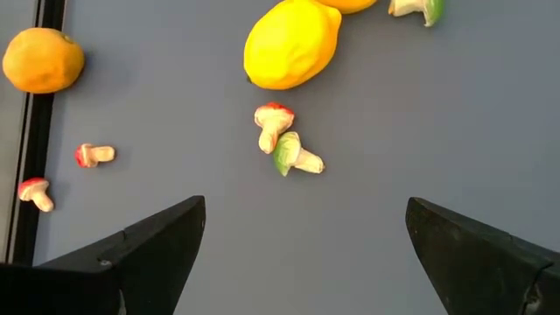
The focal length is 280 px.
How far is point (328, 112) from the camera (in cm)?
20.8
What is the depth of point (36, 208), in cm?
31.8
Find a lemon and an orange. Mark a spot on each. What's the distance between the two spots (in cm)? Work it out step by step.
Lemon: pixel (291, 44), depth: about 17.4 cm
Orange: pixel (42, 59), depth: about 27.0 cm
Difference in the image plane: about 23.8 cm
Depth difference = 27.0 - 17.4 = 9.6 cm
Distance = sqrt(difference in the image plane^2 + depth difference^2) = sqrt(23.8^2 + 9.6^2) = 25.7 cm
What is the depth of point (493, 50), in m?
0.173
